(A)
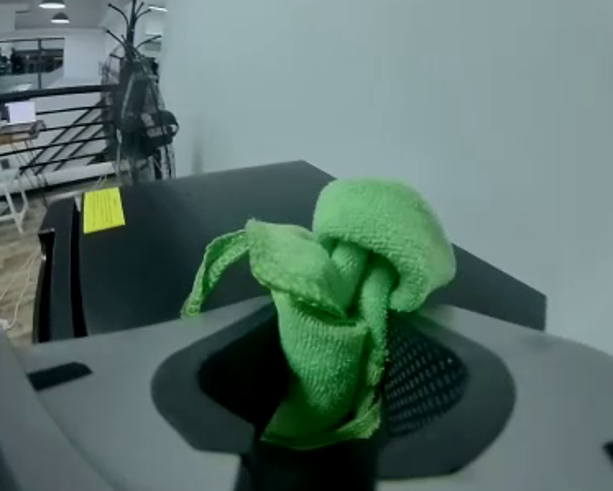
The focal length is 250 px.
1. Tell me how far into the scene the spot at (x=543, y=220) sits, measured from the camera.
0.363 m
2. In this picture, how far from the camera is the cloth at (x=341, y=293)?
0.086 m
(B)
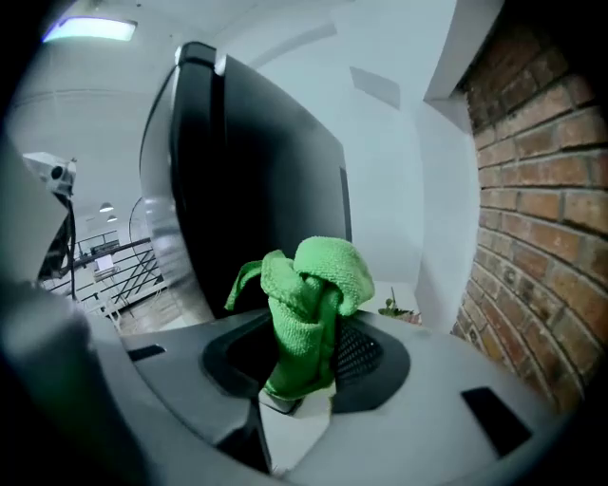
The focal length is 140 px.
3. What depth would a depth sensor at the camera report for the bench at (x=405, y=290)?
0.459 m
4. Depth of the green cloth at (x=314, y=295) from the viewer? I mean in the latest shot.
0.073 m
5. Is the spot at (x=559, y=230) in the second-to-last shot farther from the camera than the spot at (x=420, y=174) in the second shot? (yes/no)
no
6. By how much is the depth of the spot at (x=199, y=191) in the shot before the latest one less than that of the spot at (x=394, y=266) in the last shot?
0.308 m
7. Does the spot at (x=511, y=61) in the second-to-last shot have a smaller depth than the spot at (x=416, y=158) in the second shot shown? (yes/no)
yes
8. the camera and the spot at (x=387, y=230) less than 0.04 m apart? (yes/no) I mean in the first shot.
no
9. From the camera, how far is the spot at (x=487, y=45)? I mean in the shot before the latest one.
0.292 m
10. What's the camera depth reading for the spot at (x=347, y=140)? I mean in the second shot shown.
0.550 m
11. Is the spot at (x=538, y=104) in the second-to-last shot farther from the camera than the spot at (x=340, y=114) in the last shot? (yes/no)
no
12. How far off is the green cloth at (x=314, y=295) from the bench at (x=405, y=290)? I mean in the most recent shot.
0.558 m
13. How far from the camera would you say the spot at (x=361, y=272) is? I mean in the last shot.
0.077 m
